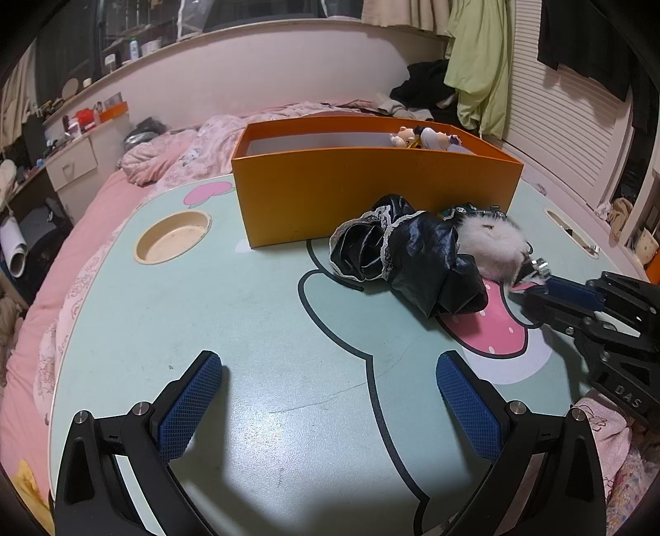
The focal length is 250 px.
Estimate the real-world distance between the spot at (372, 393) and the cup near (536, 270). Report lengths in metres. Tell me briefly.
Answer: That's roughly 0.141 meters.
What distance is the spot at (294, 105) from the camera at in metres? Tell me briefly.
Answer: Looks like 1.065 meters.
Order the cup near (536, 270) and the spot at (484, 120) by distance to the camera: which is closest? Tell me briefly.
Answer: The nearer one is the cup near (536, 270).
